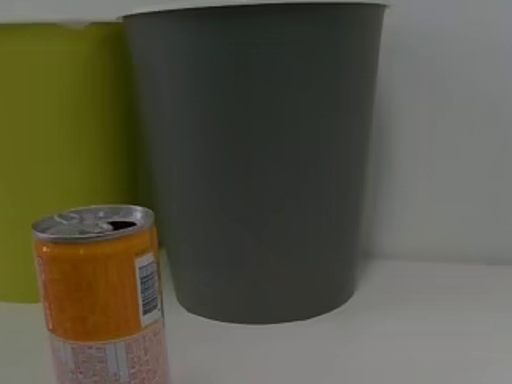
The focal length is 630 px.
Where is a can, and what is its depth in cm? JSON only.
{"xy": [100, 288], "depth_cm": 24.7}
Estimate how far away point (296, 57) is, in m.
0.398
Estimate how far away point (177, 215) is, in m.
0.475
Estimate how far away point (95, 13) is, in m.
0.614
